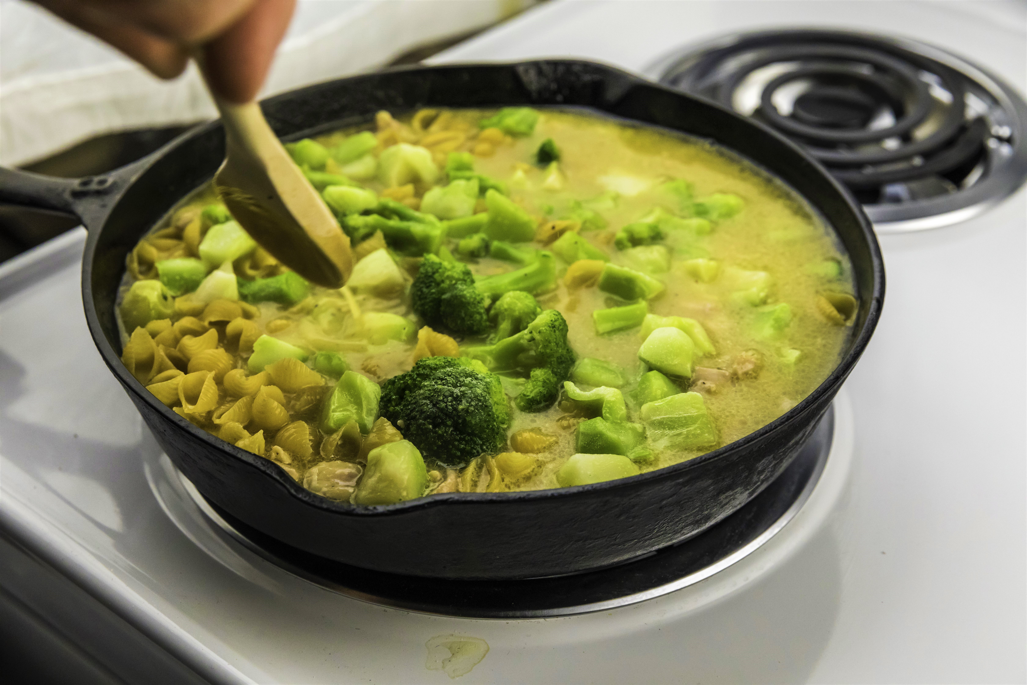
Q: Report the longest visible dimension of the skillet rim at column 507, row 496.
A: 28.6 centimeters.
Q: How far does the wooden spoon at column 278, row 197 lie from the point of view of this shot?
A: 43.7 centimeters.
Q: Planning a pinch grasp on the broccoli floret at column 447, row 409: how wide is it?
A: 4.0 centimeters.
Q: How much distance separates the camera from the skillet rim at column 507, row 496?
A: 40.7 centimeters.
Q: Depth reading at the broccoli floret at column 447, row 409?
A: 46.4 centimeters.
